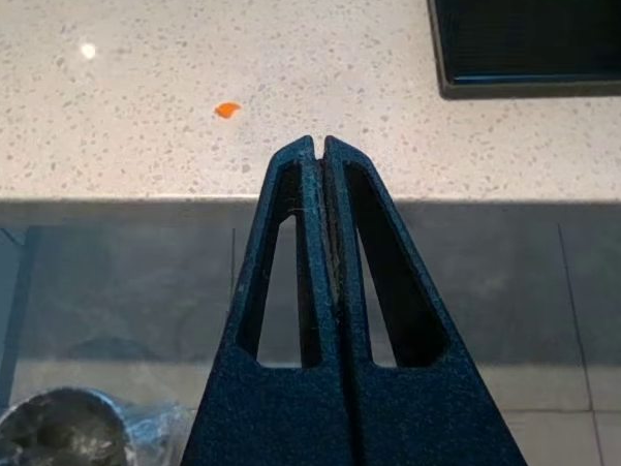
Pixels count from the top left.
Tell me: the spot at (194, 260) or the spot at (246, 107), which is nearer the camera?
The spot at (246, 107).

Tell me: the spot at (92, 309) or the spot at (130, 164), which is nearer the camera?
The spot at (130, 164).

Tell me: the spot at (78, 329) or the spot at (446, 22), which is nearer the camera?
The spot at (446, 22).

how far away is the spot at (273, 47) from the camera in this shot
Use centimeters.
About 39.0 cm.

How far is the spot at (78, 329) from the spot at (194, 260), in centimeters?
About 23.1 cm.

